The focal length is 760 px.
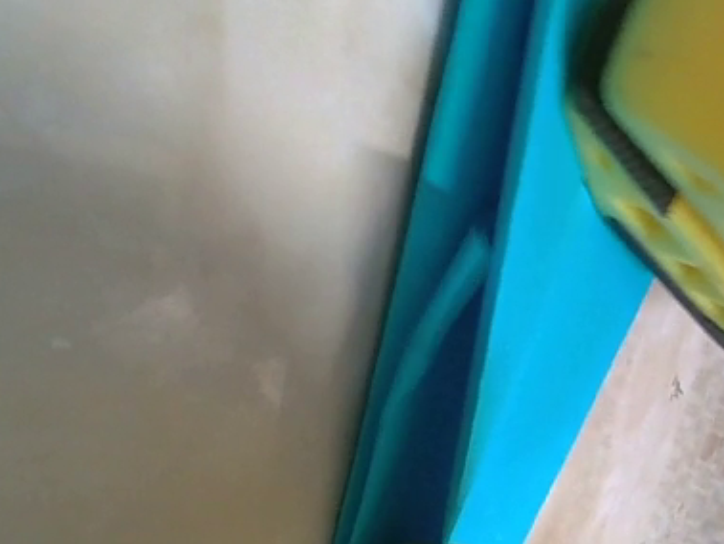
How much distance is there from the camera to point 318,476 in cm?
7.8

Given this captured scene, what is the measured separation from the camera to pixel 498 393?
0.328 ft

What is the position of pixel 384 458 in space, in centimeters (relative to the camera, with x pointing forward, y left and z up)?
(8.2, -0.2, -2.0)

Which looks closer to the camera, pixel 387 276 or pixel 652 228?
pixel 387 276

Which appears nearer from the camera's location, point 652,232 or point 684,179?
point 684,179

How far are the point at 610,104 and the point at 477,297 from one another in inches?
0.98

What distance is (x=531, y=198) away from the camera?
0.088 m

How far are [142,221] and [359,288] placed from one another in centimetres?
2.6

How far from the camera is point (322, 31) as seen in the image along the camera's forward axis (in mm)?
63

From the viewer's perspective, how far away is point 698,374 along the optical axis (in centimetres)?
21.3

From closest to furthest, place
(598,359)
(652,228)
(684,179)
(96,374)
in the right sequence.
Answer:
(96,374) → (684,179) → (652,228) → (598,359)

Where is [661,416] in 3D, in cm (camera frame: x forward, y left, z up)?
(19.0, -7.9, -3.8)

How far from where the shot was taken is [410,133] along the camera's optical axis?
7.6 centimetres

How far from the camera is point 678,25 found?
0.074 m

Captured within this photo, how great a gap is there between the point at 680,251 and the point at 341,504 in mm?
58

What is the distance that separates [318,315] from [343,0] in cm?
2.8

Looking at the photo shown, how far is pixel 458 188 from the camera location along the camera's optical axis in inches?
3.07

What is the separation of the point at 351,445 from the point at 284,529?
0.011m

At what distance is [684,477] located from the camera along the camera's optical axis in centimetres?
24.0

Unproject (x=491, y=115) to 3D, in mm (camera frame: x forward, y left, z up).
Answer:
(78, -13, 16)

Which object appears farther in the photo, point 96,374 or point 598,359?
point 598,359

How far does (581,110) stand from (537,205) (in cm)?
1.2

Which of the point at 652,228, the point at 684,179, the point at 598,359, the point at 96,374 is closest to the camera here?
the point at 96,374
